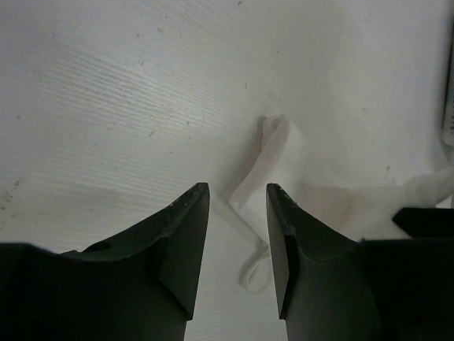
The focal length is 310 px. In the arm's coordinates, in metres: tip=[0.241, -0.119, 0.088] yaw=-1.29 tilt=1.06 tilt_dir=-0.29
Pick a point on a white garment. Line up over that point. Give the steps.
White garment: pixel (322, 198)
Going straight down, the gripper lands at: (157, 176)
Error right in the image ~ 0.178 m
Error up in the image ~ -0.038 m
Image right, in the arm's axes = (cos(yaw), sin(yaw)) = (cos(-1.29), sin(-1.29)) = (0.277, -0.961)
Image up, in the arm's axes = (-sin(yaw), cos(yaw)) = (0.961, 0.277)
Move = error right * image right + error up * image up = 0.178 * (0.277, -0.961) + (-0.038) * (0.961, 0.277) = (0.013, -0.182) m
Target = tip + move = (0.241, -0.119) + (0.013, -0.182) = (0.254, -0.301) m
Length of the move = sqrt(0.013**2 + (-0.182)**2) = 0.182 m
Lined up already (within 0.02 m)? 0.182 >= 0.02, so no
